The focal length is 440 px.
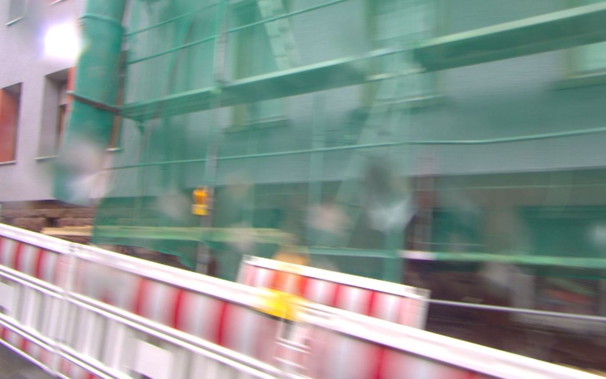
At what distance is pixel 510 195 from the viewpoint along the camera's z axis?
434 centimetres

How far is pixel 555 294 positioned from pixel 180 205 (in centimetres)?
555

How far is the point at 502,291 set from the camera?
438cm

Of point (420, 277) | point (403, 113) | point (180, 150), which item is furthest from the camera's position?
point (180, 150)

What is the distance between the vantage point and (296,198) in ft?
19.4

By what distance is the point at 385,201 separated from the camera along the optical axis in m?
4.90

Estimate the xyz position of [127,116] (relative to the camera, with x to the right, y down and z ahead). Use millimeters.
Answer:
(-2703, -1079, 7300)

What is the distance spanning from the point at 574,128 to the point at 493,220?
1.15 meters

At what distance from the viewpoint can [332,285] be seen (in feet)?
14.3

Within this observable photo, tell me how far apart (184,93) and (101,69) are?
124cm

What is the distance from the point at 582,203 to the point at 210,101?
4.71m

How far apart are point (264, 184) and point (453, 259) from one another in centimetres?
328

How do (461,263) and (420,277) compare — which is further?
(420,277)

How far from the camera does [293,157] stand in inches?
249

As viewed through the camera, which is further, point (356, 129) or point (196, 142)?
point (196, 142)

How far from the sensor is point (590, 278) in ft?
12.4

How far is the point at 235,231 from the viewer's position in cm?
573

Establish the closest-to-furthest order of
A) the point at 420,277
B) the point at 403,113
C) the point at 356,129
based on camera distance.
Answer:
the point at 403,113 < the point at 420,277 < the point at 356,129

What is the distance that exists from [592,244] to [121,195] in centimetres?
616

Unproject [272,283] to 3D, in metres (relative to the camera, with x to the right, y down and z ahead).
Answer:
(-0.32, 0.98, 4.77)

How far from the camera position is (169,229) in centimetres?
647

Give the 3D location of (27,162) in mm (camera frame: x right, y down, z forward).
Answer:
(-6045, -549, 10460)
